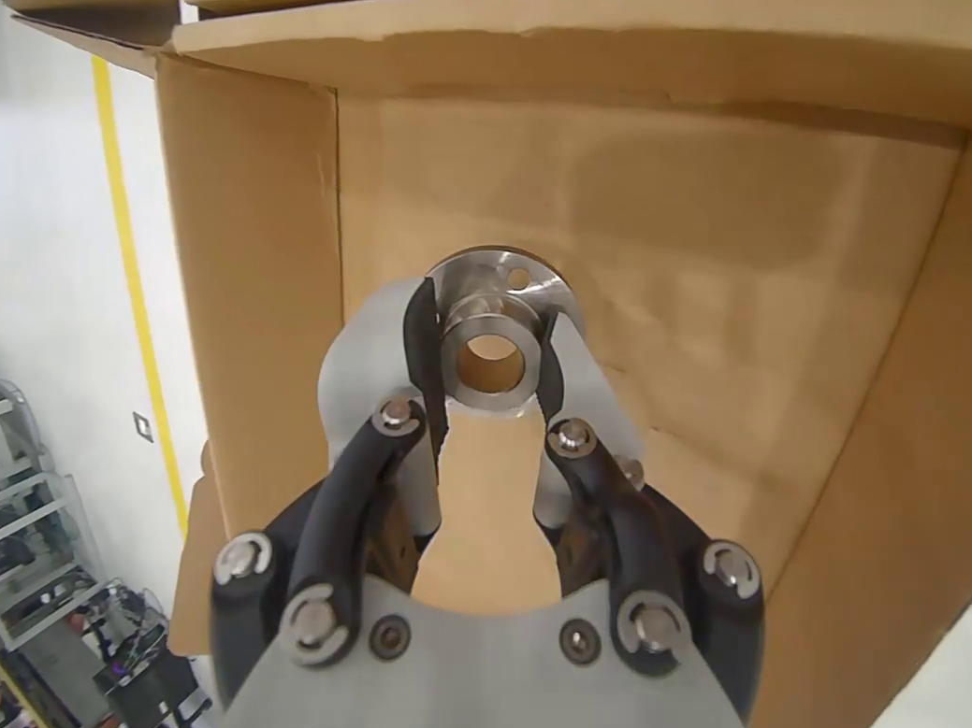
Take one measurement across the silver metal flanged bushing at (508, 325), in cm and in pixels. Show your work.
True size ≈ 4.8 cm
Edge pixels: (497, 247), (521, 406)
Size in pixels = √((521 − 497)² + (406 − 247)²) = 161 px
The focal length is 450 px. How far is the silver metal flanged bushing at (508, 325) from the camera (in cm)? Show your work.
Distance = focal length × true size ÷ size in pixels = 450 × 4.8 ÷ 161 = 13.4 cm
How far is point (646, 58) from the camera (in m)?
0.091
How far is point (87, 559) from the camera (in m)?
2.889
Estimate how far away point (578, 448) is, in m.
0.086
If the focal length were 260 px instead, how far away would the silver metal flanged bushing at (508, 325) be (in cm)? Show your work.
Distance = focal length × true size ÷ size in pixels = 260 × 4.8 ÷ 161 = 7.8 cm
